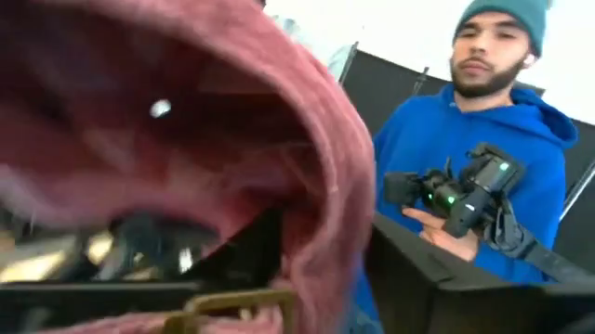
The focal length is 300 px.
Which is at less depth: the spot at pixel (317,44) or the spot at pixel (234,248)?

The spot at pixel (234,248) sits closer.

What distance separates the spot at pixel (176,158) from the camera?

I'd estimate 0.15 m.

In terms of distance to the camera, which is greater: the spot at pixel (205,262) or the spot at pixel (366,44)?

It would be the spot at pixel (366,44).

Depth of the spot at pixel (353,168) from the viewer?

About 0.08 m.

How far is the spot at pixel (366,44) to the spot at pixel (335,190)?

Estimated: 2.46 m.

